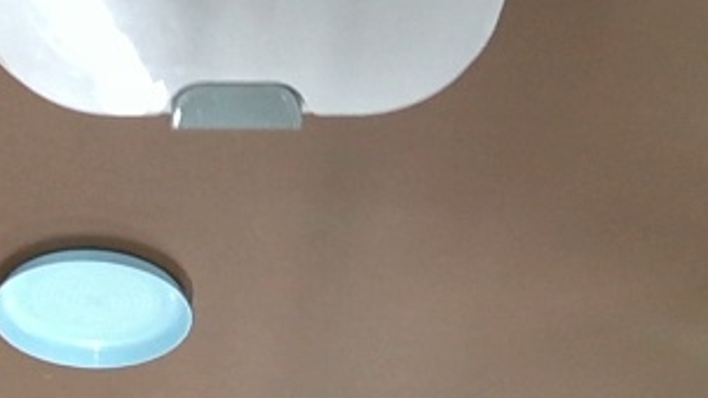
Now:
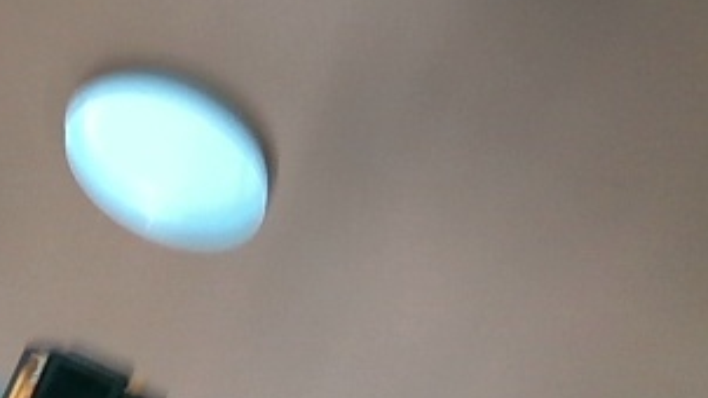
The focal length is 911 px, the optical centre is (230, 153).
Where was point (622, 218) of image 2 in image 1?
[486, 216]
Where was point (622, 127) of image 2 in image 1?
[457, 153]
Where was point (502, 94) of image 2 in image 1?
[353, 162]
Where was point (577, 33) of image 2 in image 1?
hidden
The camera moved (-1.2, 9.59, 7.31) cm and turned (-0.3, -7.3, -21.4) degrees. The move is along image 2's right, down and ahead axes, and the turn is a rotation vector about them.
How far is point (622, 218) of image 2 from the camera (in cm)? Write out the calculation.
Match in image 1: (486, 216)
Lens distortion: small
Without the rotation = (486, 216) rotated by (0.3, 7.3, 21.4) degrees = (571, 329)
Parallax in y = 329 - 218 = 111 px
Pixels from centre = 329 - 153 = 176 px
Depth = (focal length × move down - pixels from centre × move ahead) / parallax = (911 × 9.59 - 176 × 7.31) / 111 = (8736.49 - 1286.56) / 111 = 7449.93 / 111 = 67.1 cm
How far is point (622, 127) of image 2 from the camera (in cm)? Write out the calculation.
Match in image 1: (457, 153)
Lens distortion: small
Without the rotation = (457, 153) rotated by (0.3, 7.3, 21.4) degrees = (567, 256)
Parallax in y = 256 - 127 = 129 px
Pixels from centre = 256 - 153 = 103 px
Depth = (focal length × move down - pixels from centre × move ahead) / parallax = (911 × 9.59 - 103 × 7.31) / 129 = (8736.49 - 752.93) / 129 = 7983.56 / 129 = 61.9 cm
